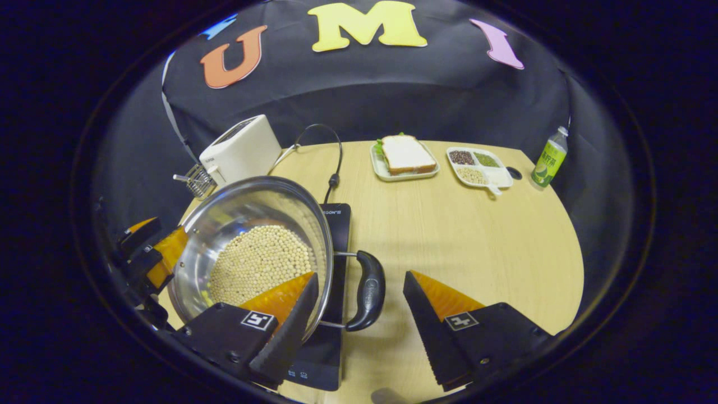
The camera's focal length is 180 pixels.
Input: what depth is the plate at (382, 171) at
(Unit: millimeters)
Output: Around 386 millimeters
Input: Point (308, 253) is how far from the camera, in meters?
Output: Around 0.211 meters
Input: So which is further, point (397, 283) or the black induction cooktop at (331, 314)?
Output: Point (397, 283)
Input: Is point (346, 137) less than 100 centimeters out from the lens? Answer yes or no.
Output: Yes
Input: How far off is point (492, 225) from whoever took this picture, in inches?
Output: Around 10.8 inches
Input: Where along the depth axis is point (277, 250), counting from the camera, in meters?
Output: Around 0.221 meters
